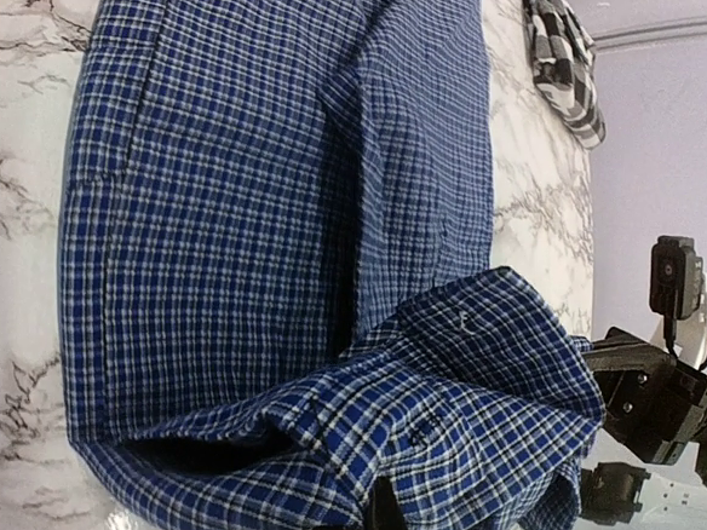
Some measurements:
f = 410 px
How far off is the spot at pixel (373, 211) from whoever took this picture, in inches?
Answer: around 8.0 inches
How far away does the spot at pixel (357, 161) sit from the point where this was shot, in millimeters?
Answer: around 197 millimeters
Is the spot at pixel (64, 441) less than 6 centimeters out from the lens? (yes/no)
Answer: no
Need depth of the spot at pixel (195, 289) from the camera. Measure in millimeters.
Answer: around 156 millimeters
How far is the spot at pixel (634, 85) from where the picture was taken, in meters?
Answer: around 0.597 meters
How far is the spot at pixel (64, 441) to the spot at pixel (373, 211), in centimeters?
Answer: around 17.4 centimeters
